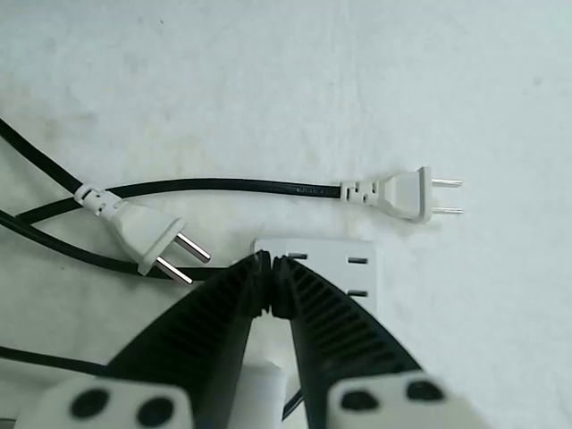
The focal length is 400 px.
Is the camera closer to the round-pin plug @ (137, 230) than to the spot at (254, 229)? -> Yep
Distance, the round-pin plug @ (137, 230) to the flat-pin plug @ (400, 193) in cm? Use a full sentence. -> The 3D distance between the round-pin plug @ (137, 230) and the flat-pin plug @ (400, 193) comes to 10.8 cm.
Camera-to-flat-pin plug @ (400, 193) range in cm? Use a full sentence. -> The depth of the flat-pin plug @ (400, 193) is 17.5 cm.
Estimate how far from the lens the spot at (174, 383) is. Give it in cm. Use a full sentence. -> From the lens, the spot at (174, 383) is about 7.9 cm away.
